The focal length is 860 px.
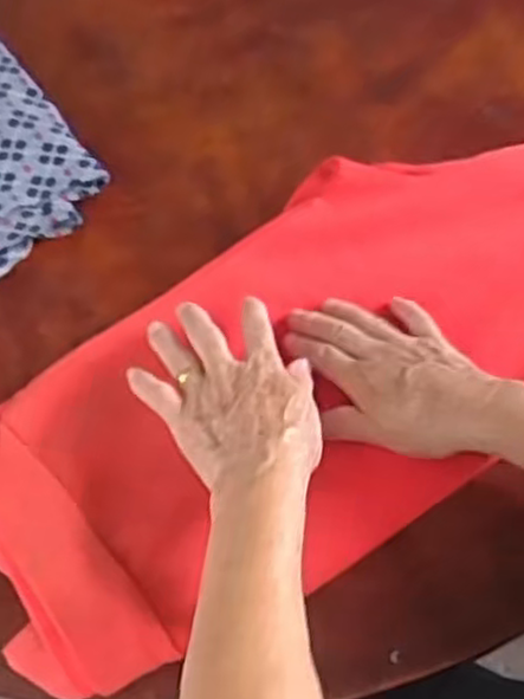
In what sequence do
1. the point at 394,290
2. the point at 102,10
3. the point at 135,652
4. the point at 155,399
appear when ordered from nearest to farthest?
the point at 135,652
the point at 155,399
the point at 394,290
the point at 102,10

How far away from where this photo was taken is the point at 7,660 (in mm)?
475

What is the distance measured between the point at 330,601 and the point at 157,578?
10.0cm

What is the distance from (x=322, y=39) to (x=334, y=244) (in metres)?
0.281

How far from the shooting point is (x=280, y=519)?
1.426ft

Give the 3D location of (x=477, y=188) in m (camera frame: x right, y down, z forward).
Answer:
(0.161, -0.119, 0.632)

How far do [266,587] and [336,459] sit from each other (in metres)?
0.144

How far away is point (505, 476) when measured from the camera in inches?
20.38

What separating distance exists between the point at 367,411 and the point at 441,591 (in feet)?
0.380

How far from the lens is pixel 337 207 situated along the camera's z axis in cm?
63.0

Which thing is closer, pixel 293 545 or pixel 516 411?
pixel 293 545

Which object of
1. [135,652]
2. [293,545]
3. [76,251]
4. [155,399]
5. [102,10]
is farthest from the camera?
[102,10]

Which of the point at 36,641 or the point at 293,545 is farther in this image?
the point at 36,641

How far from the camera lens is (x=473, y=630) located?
0.481 m

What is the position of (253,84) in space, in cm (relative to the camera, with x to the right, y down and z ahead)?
(-0.5, -23.7, 78.5)

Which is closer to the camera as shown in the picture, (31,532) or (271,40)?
(31,532)

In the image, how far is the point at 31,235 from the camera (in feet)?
2.249

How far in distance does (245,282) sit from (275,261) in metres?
0.027

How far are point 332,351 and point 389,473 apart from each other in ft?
0.286

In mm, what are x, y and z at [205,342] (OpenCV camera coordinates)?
(-34, -4, 541)

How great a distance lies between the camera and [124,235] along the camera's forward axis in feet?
2.255

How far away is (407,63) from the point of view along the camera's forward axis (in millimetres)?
779

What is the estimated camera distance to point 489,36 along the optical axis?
0.779m
